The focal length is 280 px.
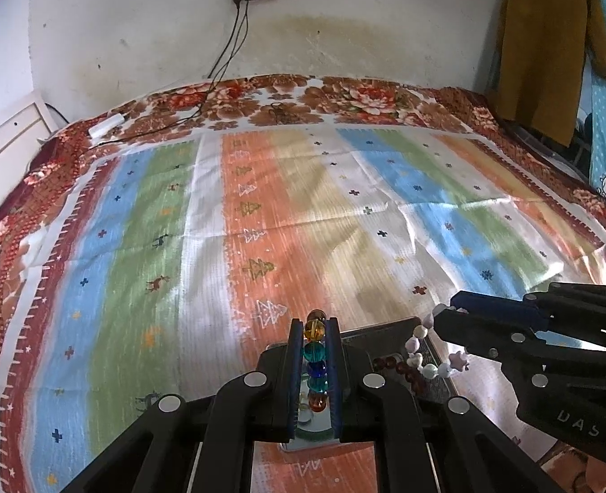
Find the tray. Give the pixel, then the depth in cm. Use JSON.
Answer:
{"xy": [397, 323], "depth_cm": 22.3}

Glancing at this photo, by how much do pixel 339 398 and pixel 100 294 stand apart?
14.76 inches

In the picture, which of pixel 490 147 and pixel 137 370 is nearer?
pixel 137 370

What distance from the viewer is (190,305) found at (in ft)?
0.994

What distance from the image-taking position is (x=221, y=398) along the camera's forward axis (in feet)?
0.222

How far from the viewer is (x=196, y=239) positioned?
1.276 ft

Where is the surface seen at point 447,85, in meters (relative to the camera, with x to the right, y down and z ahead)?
(0.689, -0.797, 1.042)

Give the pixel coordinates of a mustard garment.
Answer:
(546,45)

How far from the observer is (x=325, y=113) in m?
0.826

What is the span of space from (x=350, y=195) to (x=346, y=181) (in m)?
0.047

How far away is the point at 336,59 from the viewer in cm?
92.3

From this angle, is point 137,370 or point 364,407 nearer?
point 364,407

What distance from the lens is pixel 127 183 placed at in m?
0.511

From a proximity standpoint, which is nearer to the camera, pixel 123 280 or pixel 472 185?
pixel 123 280

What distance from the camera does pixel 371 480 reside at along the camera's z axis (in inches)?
6.51

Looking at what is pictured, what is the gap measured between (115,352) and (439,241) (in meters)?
0.484

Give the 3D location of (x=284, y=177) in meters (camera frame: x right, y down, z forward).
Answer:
(-0.037, -0.134, 0.524)

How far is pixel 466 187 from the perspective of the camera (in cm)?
55.0

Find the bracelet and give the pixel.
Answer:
(432,360)

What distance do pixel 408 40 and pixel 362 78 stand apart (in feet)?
0.969
